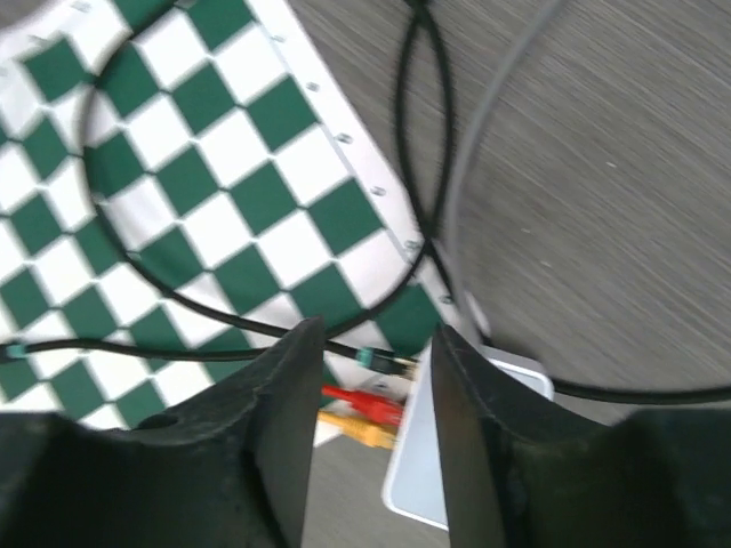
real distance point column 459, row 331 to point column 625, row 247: 10.3 cm
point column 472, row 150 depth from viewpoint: 27.9 cm
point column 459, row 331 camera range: 28.6 cm
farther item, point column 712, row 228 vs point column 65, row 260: point column 65, row 260
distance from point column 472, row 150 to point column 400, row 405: 15.3 cm
